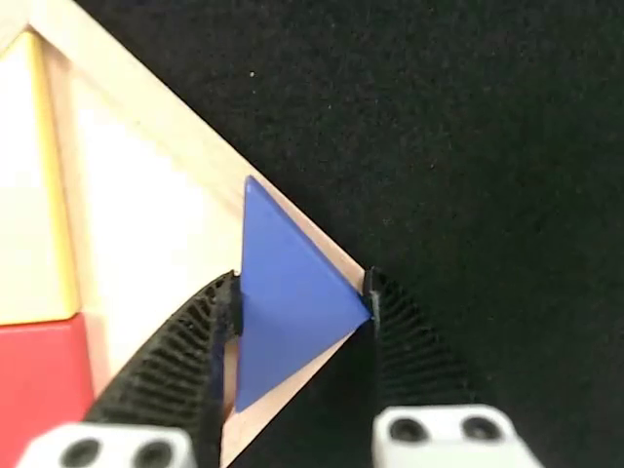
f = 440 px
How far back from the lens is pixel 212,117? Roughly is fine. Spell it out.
twelve centimetres
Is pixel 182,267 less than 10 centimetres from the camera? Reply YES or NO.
NO
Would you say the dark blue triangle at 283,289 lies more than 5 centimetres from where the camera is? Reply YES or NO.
YES
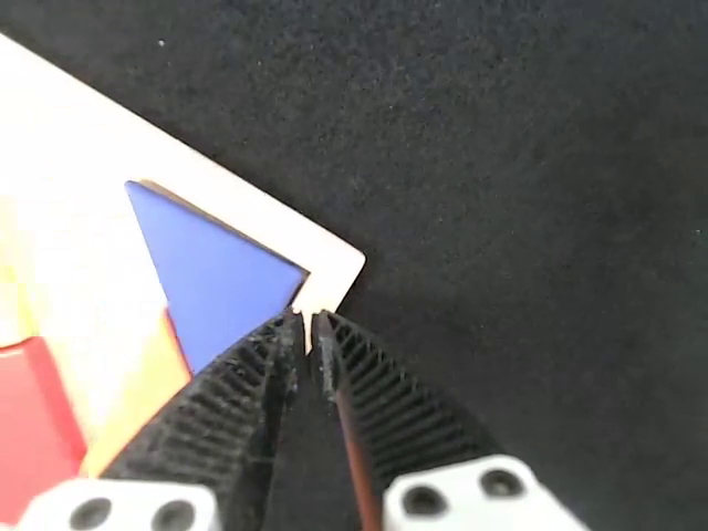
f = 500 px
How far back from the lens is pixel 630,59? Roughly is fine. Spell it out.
fourteen centimetres
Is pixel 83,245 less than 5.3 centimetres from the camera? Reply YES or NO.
NO
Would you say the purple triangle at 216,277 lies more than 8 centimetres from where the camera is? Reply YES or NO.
YES
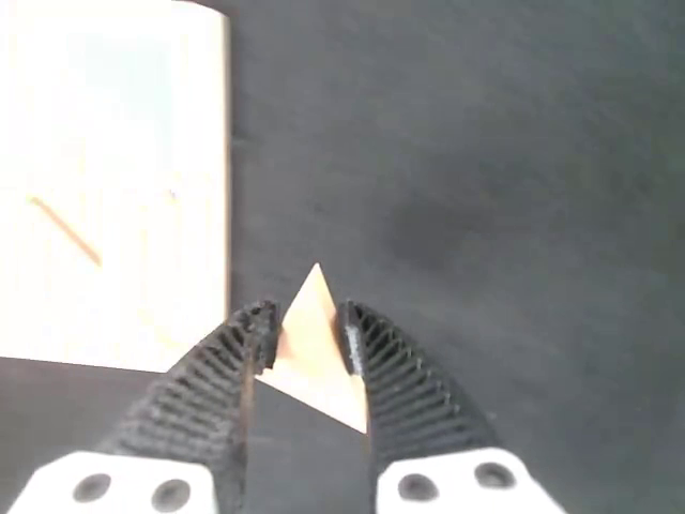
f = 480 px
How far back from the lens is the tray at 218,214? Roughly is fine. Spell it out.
sixteen centimetres
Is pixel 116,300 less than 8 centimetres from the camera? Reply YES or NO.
NO
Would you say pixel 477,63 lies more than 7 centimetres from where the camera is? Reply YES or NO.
YES
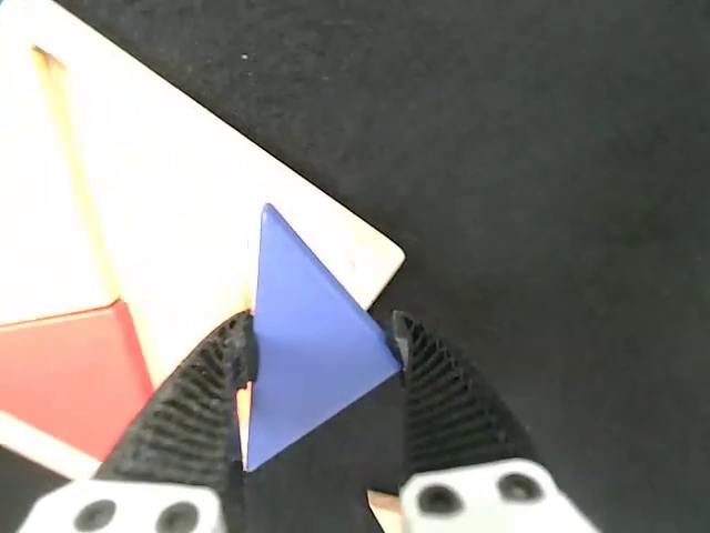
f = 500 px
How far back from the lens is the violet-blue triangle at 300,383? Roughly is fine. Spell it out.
twelve centimetres
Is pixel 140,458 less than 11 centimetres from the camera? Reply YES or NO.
YES
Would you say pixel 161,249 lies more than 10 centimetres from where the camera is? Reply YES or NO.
YES
